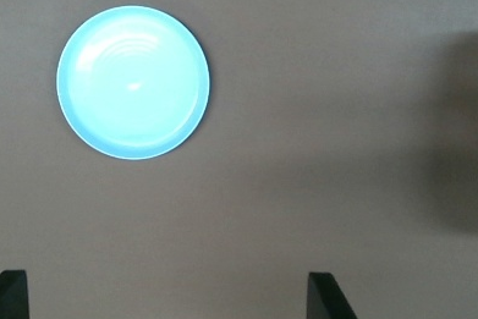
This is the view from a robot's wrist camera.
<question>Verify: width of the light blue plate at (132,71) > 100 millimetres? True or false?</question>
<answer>true</answer>
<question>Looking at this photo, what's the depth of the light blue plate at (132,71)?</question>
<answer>Depth: 583 millimetres.</answer>
